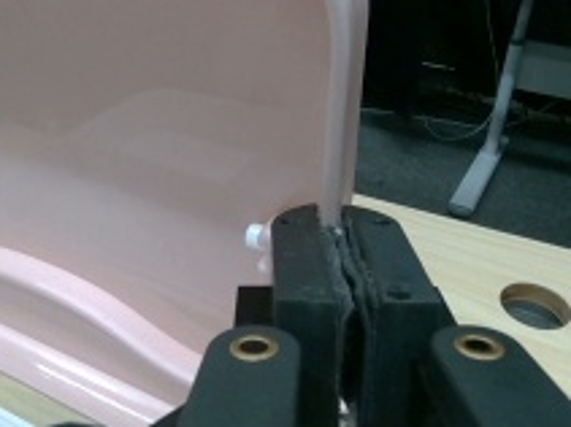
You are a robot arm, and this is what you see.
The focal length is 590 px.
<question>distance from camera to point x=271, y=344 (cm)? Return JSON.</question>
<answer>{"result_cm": 7.2}</answer>
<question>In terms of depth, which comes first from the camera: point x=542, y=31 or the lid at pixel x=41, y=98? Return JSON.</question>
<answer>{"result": "lid at pixel x=41, y=98"}</answer>
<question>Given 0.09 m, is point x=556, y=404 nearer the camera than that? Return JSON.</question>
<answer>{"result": true}</answer>
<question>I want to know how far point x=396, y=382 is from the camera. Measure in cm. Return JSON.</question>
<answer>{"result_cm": 7.9}</answer>
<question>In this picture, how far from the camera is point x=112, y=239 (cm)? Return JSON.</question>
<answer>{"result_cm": 18.4}</answer>
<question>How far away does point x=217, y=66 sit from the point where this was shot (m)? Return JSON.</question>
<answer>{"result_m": 0.131}</answer>
